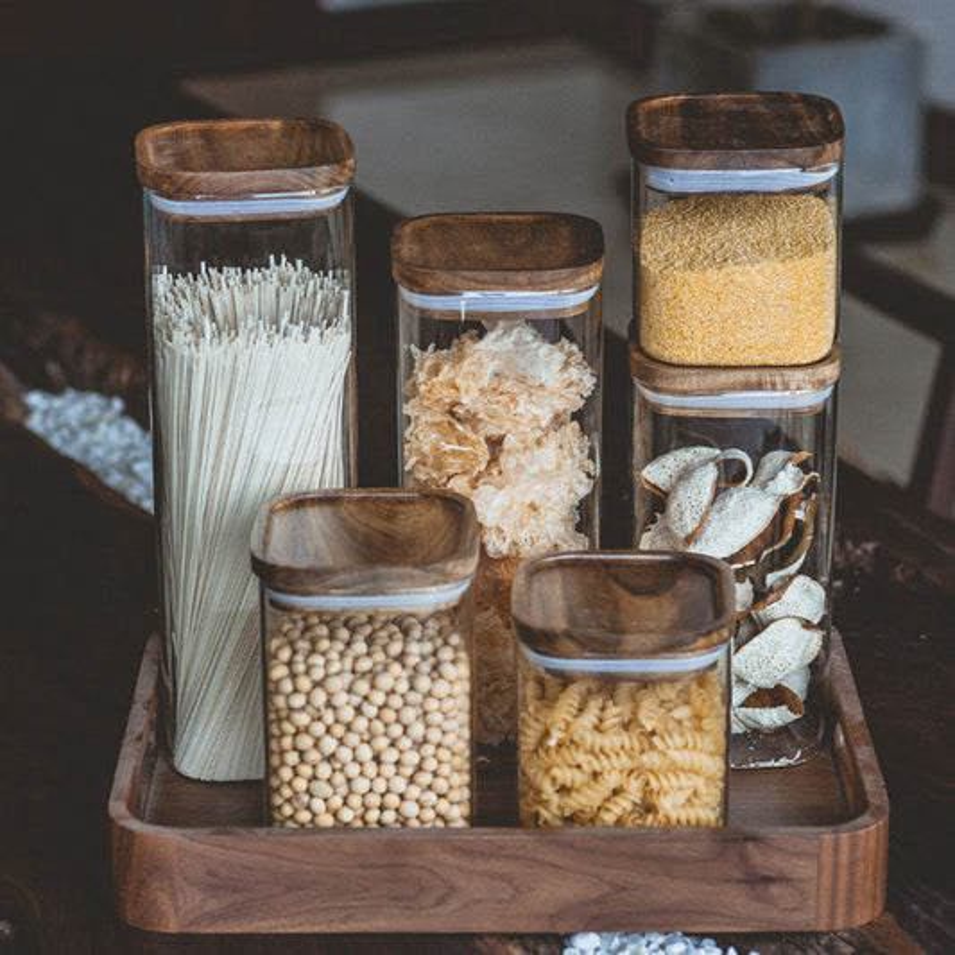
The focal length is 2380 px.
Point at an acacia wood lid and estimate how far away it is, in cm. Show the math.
Position in the image: (366, 542)
Opposite edges: (253, 545), (479, 538)
Apparent span = √((479 - 253)² + (545 - 538)²) = 226 px
Actual span ≈ 10.1 cm
Depth = focal length · actual span / apparent span = 2380 · 10.1 / 226 = 106.4 cm
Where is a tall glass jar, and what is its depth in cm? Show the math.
Position in the image: (239, 387)
Opposite edges: (206, 774), (260, 124)
Apparent span = √((260 - 206)² + (774 - 124)²) = 652 px
Actual span ≈ 30.9 cm
Depth = focal length · actual span / apparent span = 2380 · 30.9 / 652 = 112.8 cm
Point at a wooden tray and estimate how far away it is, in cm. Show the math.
Position in the image: (502, 866)
Opposite edges: (115, 860), (884, 850)
Apparent span = √((884 - 115)² + (860 - 850)²) = 769 px
Actual span ≈ 33.9 cm
Depth = focal length · actual span / apparent span = 2380 · 33.9 / 769 = 104.9 cm
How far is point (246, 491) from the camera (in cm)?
112.0
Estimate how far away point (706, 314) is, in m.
1.101
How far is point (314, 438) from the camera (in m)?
1.121
